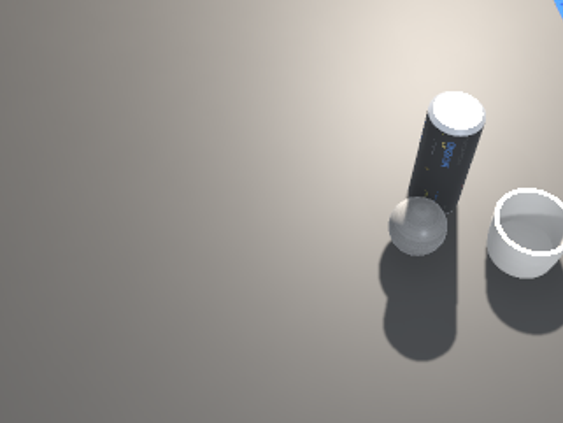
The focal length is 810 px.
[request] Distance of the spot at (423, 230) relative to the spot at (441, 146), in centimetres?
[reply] 8 cm.
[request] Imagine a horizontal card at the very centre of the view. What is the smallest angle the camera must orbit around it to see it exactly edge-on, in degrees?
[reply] 56°.
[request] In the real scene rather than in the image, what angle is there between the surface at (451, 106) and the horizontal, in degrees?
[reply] 0°.
